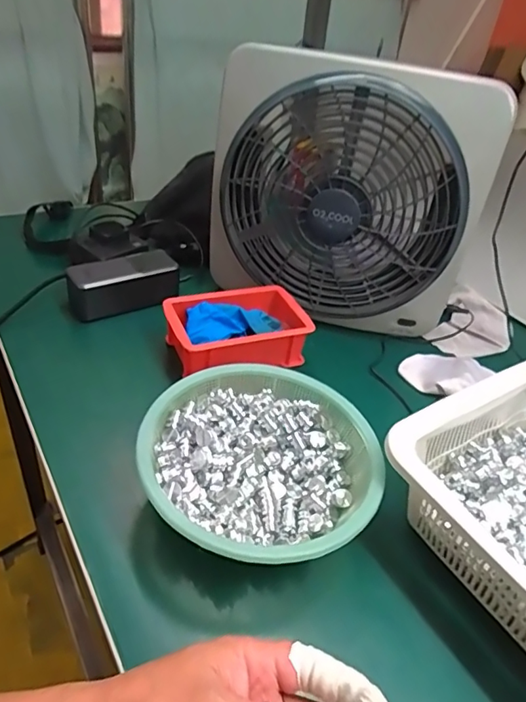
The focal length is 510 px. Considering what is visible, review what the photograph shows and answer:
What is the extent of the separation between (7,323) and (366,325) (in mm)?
433

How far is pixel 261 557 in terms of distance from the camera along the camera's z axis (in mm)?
330

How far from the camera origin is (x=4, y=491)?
1.358m

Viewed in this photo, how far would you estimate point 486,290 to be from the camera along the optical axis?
2.476 feet

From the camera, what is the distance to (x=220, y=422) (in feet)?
1.454

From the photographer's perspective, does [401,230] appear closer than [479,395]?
No

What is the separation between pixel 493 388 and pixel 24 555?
3.977 ft

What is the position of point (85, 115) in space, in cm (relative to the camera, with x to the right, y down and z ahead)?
(-51.2, -67.9, 143.0)

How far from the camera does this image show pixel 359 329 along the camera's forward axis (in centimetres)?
65.6

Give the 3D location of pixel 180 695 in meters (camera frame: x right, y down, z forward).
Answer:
(-0.039, 0.160, 0.239)

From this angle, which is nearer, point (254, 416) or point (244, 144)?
point (254, 416)

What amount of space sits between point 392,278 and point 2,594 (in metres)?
1.144

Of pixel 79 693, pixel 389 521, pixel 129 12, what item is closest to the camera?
pixel 79 693

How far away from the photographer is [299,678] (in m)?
0.271

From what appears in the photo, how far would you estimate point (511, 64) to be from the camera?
2.036 m

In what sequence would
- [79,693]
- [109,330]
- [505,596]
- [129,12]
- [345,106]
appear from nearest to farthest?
[79,693], [505,596], [345,106], [109,330], [129,12]

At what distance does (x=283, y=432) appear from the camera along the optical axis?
1.474ft

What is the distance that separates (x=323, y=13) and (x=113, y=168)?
44.17 inches

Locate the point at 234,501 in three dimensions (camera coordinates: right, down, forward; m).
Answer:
(-0.022, 0.118, 0.398)

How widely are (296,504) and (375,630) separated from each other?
10.3 cm

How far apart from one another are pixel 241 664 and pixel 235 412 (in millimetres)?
213

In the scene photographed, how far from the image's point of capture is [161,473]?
37.8 centimetres

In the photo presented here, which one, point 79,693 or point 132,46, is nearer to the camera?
point 79,693
